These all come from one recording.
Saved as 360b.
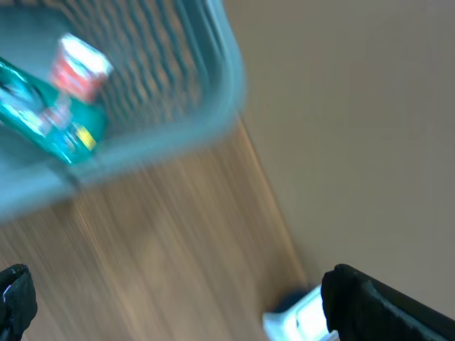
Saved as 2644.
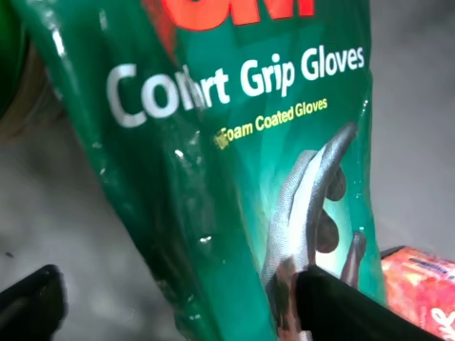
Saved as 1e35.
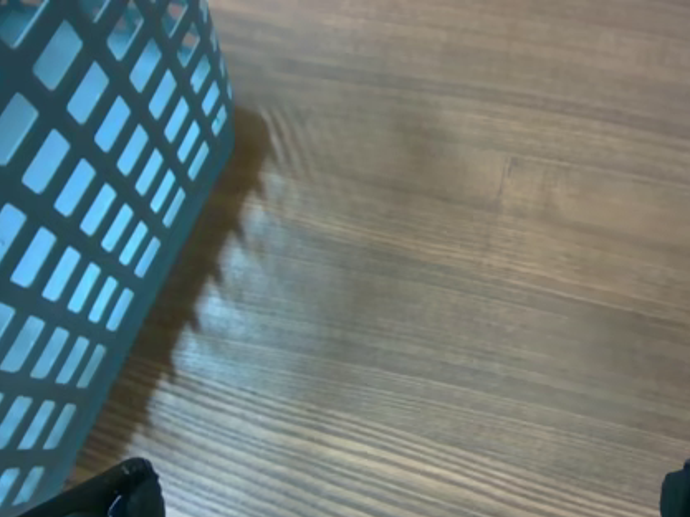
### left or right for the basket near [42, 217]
Left.

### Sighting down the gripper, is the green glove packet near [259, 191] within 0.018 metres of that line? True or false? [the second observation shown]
False.

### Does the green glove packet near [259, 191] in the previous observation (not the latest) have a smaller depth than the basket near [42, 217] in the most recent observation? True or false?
True.

